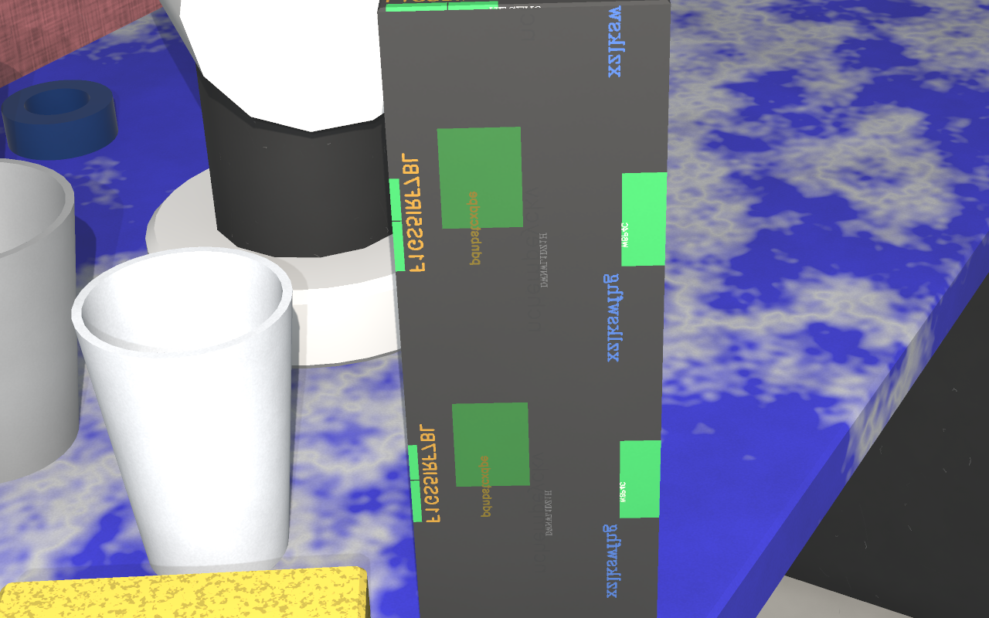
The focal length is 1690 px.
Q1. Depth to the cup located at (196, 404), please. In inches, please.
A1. 19.5 inches

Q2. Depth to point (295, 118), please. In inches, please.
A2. 23.8 inches

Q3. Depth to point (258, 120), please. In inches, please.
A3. 24.7 inches

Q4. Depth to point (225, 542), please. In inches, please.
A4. 20.9 inches

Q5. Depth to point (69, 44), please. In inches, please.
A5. 48.8 inches

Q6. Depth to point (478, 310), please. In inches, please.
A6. 17.8 inches

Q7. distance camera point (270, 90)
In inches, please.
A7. 23.5 inches

